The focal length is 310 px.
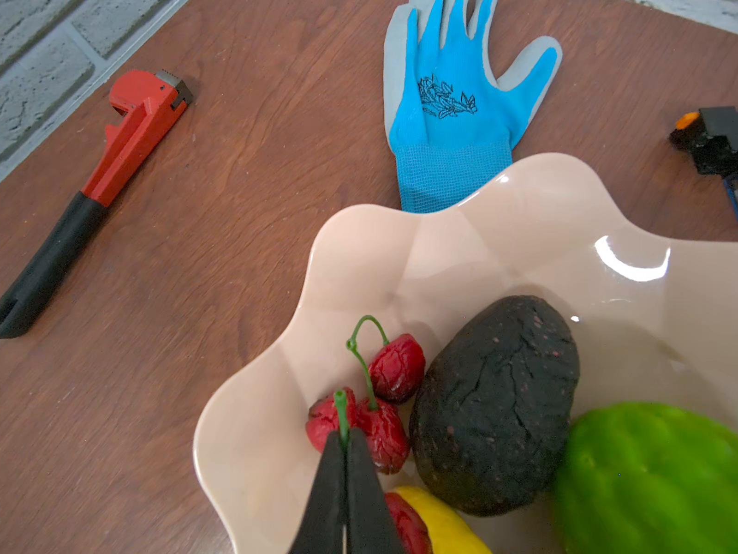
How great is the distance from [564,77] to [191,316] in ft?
1.03

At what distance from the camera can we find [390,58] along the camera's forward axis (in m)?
0.23

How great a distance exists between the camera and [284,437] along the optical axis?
138 mm

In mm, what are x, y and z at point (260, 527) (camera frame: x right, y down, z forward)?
(-44, 94, 124)

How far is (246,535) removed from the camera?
120 mm

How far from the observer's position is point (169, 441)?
0.601 feet

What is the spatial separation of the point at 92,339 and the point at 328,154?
21.0 cm

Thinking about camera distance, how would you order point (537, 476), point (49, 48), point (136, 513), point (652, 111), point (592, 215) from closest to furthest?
1. point (537, 476)
2. point (592, 215)
3. point (136, 513)
4. point (652, 111)
5. point (49, 48)

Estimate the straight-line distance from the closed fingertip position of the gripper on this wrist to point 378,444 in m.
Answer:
0.04

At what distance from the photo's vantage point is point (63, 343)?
0.21 metres

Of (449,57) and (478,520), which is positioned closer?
(478,520)

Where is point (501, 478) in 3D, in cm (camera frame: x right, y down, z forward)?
(4.7, 6.8, 11.8)

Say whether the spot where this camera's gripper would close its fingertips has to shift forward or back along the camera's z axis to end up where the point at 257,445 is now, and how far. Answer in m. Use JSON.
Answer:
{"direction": "forward", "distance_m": 0.033}

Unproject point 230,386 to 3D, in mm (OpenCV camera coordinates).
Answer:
(-57, 41, 123)

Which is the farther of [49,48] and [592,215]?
[49,48]

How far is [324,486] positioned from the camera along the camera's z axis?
0.07m

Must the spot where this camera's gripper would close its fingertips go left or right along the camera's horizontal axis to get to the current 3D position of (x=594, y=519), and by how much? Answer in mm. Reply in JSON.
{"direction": "right", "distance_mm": 82}

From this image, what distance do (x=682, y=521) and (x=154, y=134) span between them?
1.161 feet

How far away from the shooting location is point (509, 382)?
125 mm

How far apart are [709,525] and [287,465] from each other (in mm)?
136

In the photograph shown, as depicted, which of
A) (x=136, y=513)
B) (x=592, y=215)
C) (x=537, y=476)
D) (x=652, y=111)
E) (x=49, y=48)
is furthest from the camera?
(x=49, y=48)

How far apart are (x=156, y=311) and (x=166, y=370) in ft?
0.13

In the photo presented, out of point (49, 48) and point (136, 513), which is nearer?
point (136, 513)

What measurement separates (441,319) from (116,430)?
0.21 meters

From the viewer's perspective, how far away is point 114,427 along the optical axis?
187 mm

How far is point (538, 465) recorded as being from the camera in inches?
4.73

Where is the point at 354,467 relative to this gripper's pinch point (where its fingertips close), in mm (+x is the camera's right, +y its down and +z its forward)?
(5, -5, -18)
